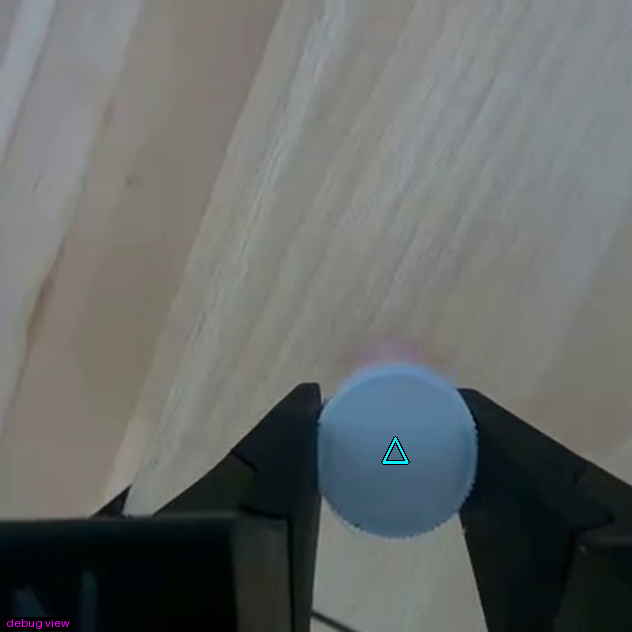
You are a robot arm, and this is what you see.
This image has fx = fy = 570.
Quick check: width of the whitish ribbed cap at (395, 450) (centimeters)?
2.7
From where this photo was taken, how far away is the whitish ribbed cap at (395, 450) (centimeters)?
9.1
